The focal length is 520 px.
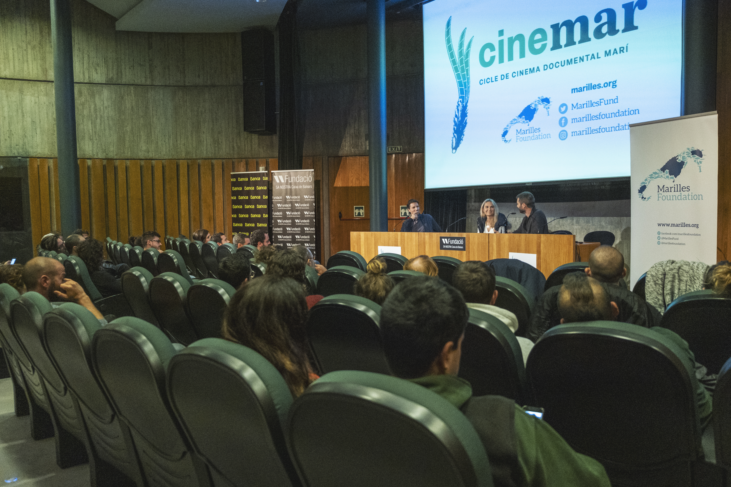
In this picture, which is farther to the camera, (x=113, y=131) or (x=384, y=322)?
(x=113, y=131)

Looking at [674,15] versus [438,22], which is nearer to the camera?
[674,15]

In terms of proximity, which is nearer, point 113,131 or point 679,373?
point 679,373

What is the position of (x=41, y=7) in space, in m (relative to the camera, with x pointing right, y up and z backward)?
(-6.58, 4.78, -10.55)

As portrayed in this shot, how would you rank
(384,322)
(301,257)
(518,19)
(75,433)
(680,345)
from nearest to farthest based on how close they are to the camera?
(384,322) < (680,345) < (75,433) < (301,257) < (518,19)

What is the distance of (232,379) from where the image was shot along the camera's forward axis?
1.04 m

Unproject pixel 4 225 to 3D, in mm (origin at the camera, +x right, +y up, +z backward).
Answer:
(-7077, 358, -10188)

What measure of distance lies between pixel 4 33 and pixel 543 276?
11.4 metres

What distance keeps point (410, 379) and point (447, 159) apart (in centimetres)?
755

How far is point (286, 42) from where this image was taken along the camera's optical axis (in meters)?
10.4

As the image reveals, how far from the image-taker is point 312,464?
35.8 inches

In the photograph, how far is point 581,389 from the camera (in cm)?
143

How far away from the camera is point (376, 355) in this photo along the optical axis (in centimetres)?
188

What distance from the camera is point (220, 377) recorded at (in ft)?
3.50

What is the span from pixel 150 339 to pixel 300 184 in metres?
8.51

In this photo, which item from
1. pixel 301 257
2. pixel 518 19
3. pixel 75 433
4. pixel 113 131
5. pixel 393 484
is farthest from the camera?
pixel 113 131

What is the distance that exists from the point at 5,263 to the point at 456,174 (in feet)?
20.5

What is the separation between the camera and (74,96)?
34.2 feet

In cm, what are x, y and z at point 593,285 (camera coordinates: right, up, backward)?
(77, -14, -175)

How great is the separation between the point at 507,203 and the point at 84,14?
9.49 meters

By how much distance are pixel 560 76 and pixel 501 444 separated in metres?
6.70

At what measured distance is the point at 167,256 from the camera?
16.8ft

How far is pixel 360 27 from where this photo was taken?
431 inches
